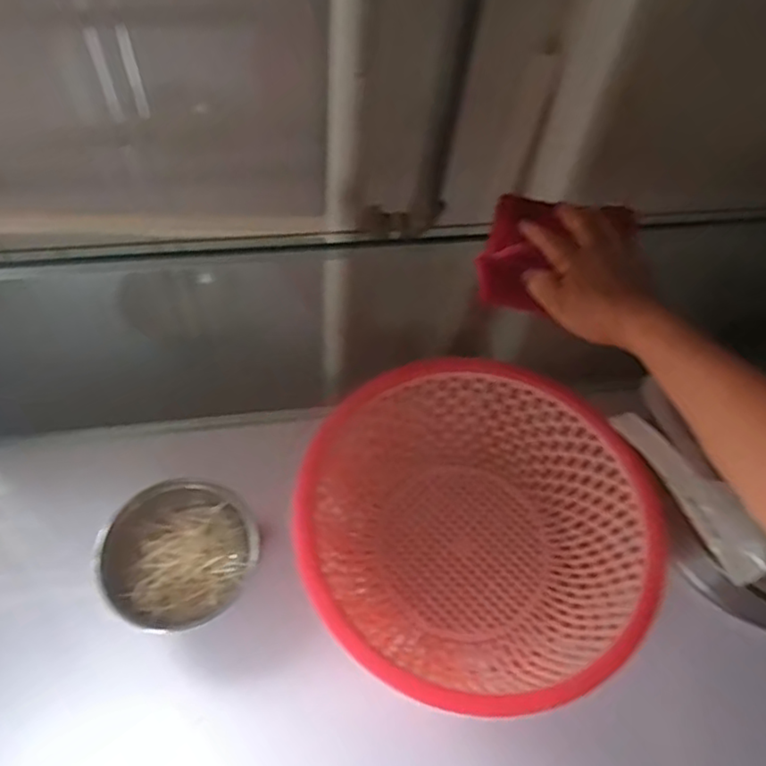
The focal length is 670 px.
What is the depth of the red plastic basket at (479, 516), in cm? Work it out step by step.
Opposite edges: (291, 536), (667, 536)
Real size ≈ 38.4 cm
Apparent size = 667 - 291 = 376 px
Distance from the camera = focal length × real size / apparent size = 670 × 38.4 / 376 = 68.4 cm
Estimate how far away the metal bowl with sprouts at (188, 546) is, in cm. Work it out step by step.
Opposite edges: (96, 555), (260, 555)
Real size ≈ 16.9 cm
Apparent size = 260 - 96 = 164 px
Distance from the camera = focal length × real size / apparent size = 670 × 16.9 / 164 = 69.0 cm
